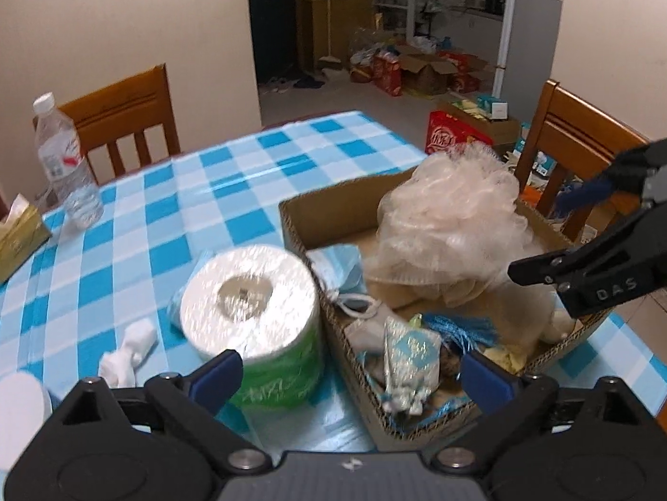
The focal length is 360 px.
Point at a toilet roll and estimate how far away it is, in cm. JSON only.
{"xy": [250, 302], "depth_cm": 23.6}
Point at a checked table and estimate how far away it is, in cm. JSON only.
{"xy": [116, 245], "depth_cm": 42.5}
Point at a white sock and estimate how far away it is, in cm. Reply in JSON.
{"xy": [126, 355], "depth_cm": 28.2}
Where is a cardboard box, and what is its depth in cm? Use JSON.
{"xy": [307, 221], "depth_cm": 37.4}
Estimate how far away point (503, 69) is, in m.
1.88
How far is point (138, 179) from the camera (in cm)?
54.5
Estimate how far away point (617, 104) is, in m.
1.15
